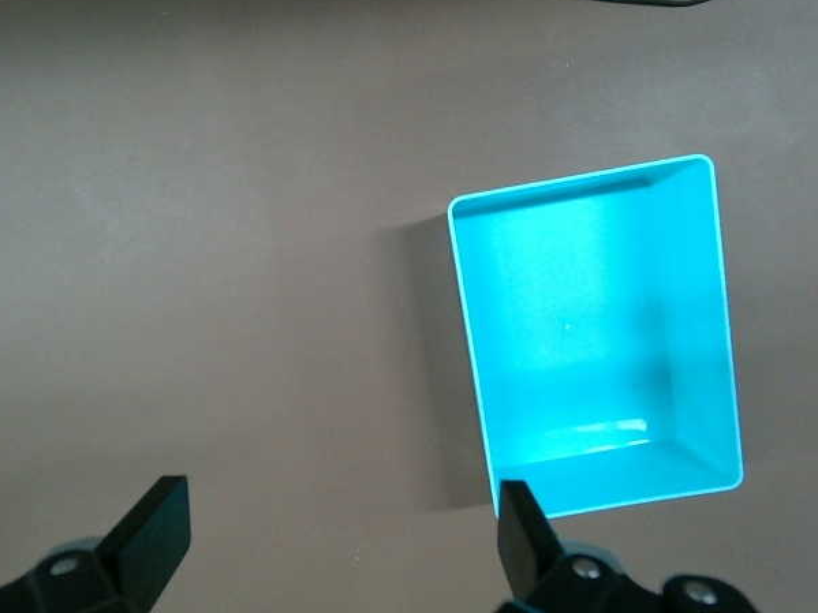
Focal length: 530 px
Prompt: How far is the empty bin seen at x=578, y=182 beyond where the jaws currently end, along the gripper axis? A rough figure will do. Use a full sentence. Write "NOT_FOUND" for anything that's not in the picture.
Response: For the fingertips to be even with the empty bin seen at x=578, y=182, the arm must advance 34 centimetres.

